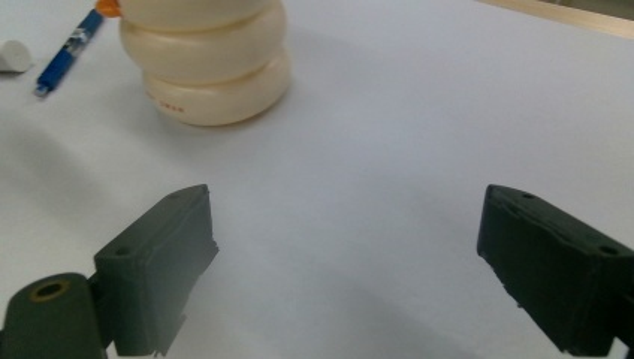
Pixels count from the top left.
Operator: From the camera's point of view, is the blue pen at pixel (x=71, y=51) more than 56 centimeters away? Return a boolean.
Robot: false
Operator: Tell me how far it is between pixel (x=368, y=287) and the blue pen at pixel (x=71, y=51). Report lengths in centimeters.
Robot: 30.9 centimeters
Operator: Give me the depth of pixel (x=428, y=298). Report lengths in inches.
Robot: 5.6 inches
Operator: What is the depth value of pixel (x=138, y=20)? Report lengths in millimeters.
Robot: 161 millimeters
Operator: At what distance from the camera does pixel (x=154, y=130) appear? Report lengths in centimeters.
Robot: 21.9 centimeters
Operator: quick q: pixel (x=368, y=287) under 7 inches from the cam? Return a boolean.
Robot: true
